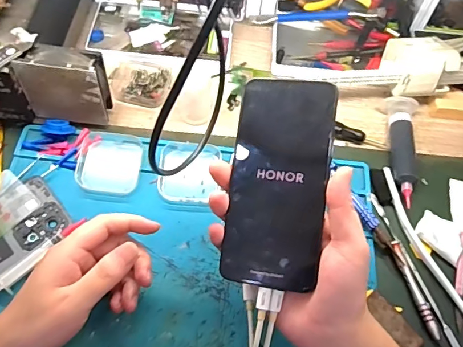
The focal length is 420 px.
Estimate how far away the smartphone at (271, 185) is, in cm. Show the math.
Edges: (291, 79), (265, 287)
Physical span across the line of sight ≈ 15.9 cm
Span in the image = sqrt((291 - 265)^2 + (287 - 79)^2) = 210 px
Distance from the camera = focal length * physical span / span in the image = 420 * 15.9 / 210 = 31.8 cm
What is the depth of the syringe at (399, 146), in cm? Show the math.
Edges: (409, 98), (406, 208)
Physical span across the line of sight ≈ 12.2 cm
Span in the image = sqrt((409 - 406)^2 + (208 - 98)^2) = 110 px
Distance from the camera = focal length * physical span / span in the image = 420 * 12.2 / 110 = 46.6 cm
